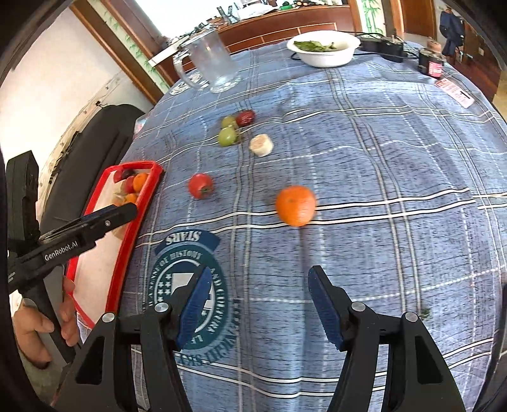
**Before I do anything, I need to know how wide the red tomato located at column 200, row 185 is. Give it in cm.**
approximately 3.3 cm

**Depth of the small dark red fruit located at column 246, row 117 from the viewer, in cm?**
approximately 26.2 cm

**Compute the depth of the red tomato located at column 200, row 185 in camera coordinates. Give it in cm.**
approximately 22.0 cm

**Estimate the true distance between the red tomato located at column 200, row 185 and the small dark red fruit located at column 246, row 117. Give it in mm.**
approximately 129 mm

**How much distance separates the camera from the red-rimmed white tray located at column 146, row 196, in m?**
approximately 0.261 m

